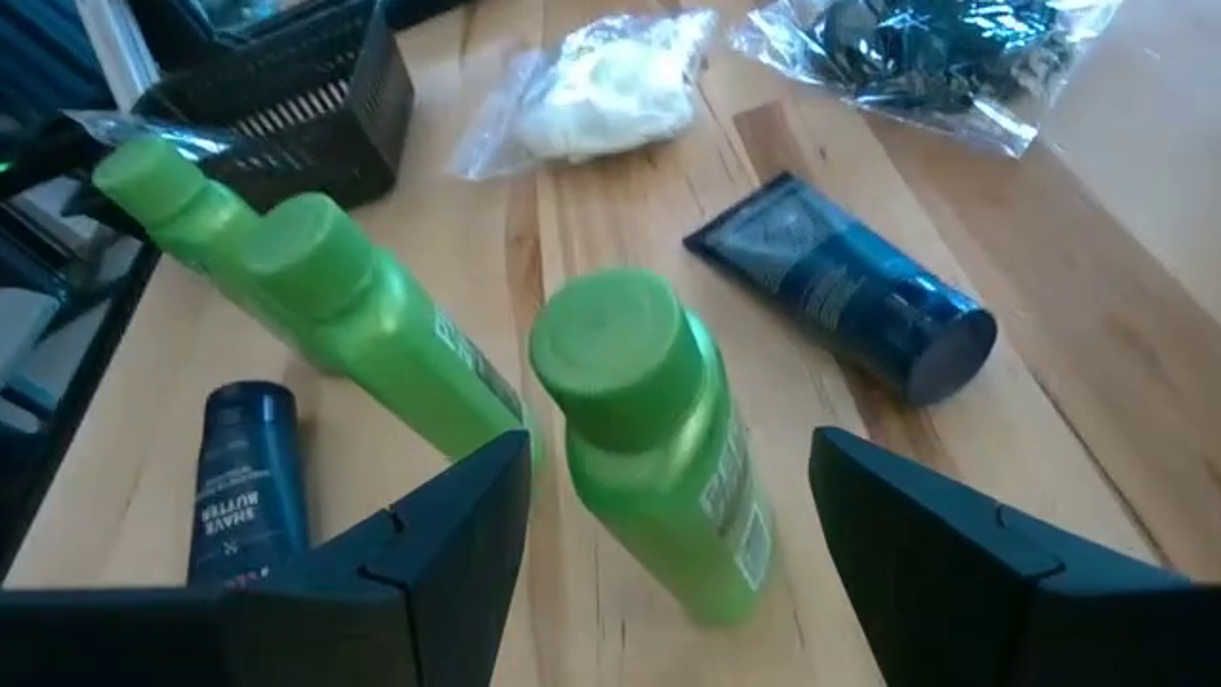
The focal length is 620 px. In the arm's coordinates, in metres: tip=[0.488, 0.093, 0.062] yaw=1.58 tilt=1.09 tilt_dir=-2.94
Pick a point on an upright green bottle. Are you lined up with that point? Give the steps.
Upright green bottle: pixel (659, 449)
Spot straight below the gripper: (682, 449)
Gap right in the picture: about 0.001 m
Gap up in the picture: about -0.010 m
Picture right, in the arm's axes = (cos(yaw), sin(yaw)) = (cos(1.58), sin(1.58)) = (-0.009, 1.000)
Picture up, in the arm's axes = (-sin(yaw), cos(yaw)) = (-1.000, -0.009)
Move = gap right * picture right + gap up * picture up = 0.001 * (-0.009, 1.000) + (-0.010) * (-1.000, -0.009) = (0.010, 0.001) m
Goal = tip + move = (0.488, 0.093) + (0.010, 0.001) = (0.498, 0.094) m
Length of the move = sqrt(0.010^2 + 0.001^2) = 0.010 m
Lined up (within 0.02 m)? 0.010 < 0.02, so yes
